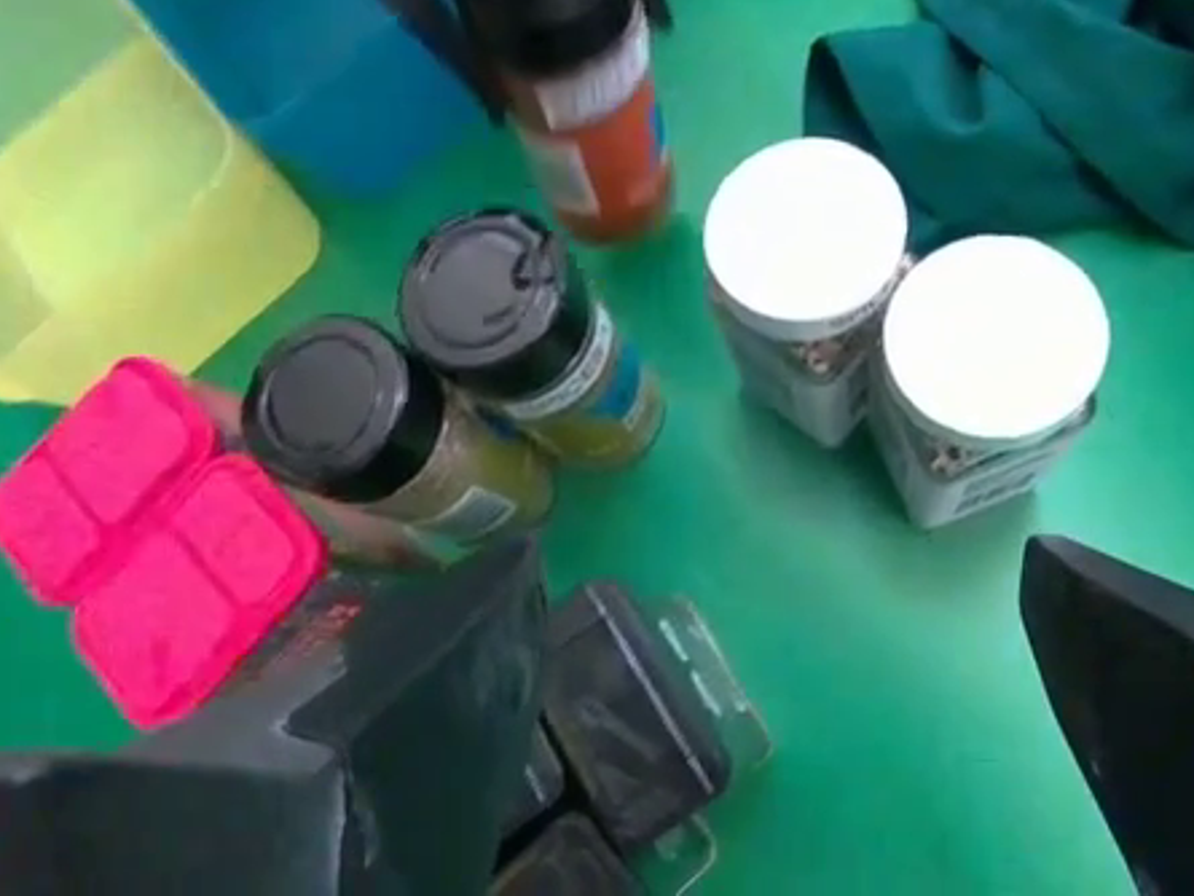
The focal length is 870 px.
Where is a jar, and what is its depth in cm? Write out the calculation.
Position in the image: (808, 264)
Endpoints: (707, 255), (882, 309)
Span in the image = sqrt((882 - 707)**2 + (309 - 255)**2) = 183 px
Actual span ~ 4.1 cm
Distance = focal length * actual span / span in the image = 870 * 4.1 / 183 = 19.5 cm
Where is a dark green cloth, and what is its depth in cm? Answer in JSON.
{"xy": [1165, 79], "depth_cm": 26.5}
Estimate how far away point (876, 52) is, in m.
0.29
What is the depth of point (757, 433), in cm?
29.9
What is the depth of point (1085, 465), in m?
0.28
